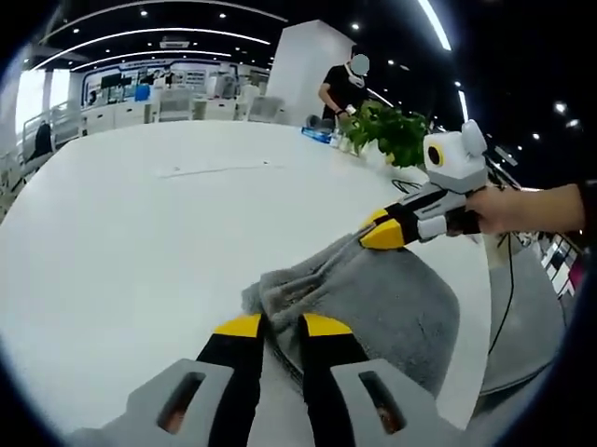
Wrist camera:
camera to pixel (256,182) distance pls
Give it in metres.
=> 0.351 m
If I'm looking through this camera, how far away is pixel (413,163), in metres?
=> 0.615 m
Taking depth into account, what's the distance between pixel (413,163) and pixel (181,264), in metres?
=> 0.774 m
